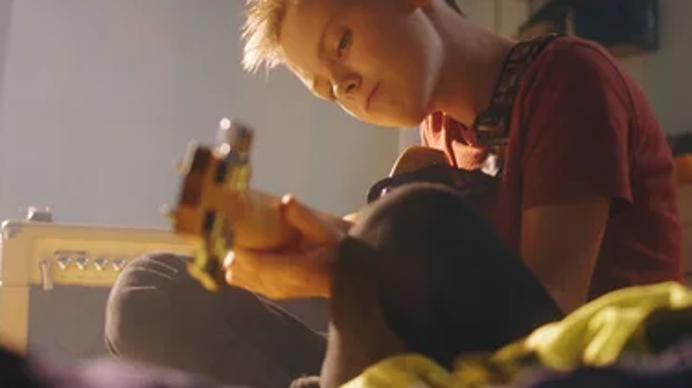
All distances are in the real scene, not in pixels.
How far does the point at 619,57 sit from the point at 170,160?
0.96 metres

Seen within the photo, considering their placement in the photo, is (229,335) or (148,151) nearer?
(229,335)

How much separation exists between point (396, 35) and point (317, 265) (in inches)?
13.8

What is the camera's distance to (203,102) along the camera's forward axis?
207cm

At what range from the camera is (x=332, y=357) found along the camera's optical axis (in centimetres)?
57

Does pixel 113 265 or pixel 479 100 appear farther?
pixel 113 265

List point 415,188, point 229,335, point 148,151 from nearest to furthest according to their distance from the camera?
1. point 415,188
2. point 229,335
3. point 148,151

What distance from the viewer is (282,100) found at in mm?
2146

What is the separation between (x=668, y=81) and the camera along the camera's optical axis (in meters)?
2.11

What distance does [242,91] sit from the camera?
6.92 feet

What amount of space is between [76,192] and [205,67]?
350mm

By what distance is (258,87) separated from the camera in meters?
2.13

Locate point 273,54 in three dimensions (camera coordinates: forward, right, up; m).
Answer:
(0.98, -0.07, 0.13)

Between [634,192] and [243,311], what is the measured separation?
12.8 inches

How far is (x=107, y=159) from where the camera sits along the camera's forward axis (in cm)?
197

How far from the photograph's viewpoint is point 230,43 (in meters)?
2.10

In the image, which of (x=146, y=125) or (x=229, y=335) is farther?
(x=146, y=125)

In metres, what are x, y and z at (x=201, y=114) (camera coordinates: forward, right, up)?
(2.07, -0.28, 0.15)

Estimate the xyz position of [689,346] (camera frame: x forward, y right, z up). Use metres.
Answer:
(0.34, 0.11, -0.05)

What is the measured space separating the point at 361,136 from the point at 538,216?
4.89 feet

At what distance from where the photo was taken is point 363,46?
875 mm

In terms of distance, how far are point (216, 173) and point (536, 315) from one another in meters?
0.17

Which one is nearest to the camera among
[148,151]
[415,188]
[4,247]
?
[415,188]
